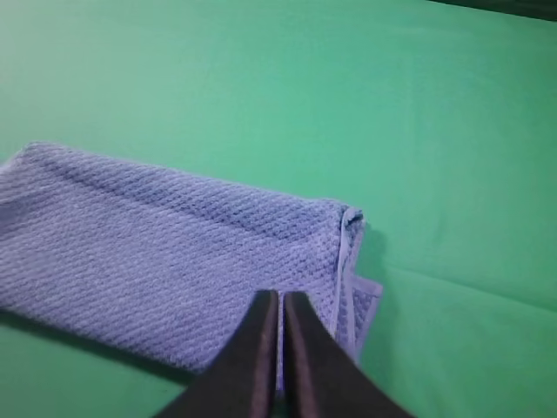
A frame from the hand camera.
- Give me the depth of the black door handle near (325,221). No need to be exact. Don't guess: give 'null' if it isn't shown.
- null
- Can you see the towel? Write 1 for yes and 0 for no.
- 1
